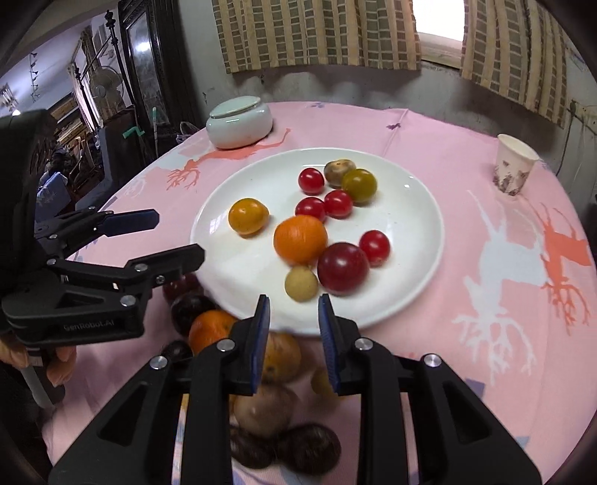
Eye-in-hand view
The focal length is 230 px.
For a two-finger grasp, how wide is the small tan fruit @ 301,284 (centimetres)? 2.7 cm
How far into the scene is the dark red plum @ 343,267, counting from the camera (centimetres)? 16.3 cm
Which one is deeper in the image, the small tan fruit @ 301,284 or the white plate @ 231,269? The white plate
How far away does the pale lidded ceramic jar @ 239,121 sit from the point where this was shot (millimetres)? 375 mm
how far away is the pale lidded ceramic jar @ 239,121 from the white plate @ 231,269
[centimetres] 30.0 cm
